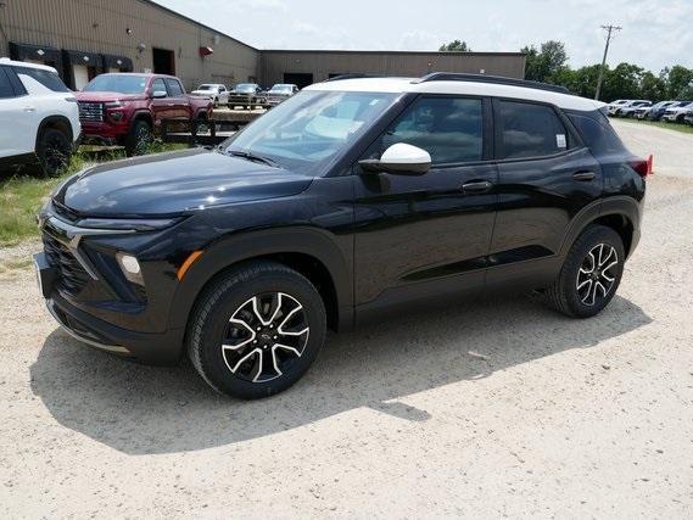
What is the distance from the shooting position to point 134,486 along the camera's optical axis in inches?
102

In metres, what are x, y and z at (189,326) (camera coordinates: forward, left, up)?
(3.06, 0.82, -0.35)

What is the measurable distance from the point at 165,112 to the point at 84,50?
48.2ft

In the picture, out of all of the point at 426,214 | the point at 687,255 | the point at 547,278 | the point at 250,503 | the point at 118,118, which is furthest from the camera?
the point at 118,118

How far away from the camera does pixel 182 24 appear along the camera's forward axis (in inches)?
1398

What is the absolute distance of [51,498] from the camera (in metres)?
2.50

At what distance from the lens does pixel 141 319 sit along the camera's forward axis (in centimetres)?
291

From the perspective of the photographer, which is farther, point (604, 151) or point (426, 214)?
point (604, 151)

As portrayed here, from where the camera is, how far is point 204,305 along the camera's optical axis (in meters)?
3.02

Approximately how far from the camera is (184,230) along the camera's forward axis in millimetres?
2881

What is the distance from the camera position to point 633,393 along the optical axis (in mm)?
3634

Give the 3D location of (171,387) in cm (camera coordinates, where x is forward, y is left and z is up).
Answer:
(342, 102, -74)

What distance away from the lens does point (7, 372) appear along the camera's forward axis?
11.4ft

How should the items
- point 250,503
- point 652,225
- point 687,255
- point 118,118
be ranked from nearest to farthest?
point 250,503, point 687,255, point 652,225, point 118,118

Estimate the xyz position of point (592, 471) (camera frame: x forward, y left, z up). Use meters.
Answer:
(2.88, -1.18, -1.01)

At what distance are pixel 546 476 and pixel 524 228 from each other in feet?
6.00

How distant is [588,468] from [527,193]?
6.17 ft

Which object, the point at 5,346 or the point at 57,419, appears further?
the point at 5,346

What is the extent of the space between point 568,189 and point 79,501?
3.60 m

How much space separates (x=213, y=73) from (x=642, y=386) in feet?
143

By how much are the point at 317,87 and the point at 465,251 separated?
165 centimetres

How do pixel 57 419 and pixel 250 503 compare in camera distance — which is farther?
pixel 57 419

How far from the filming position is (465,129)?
12.8 feet
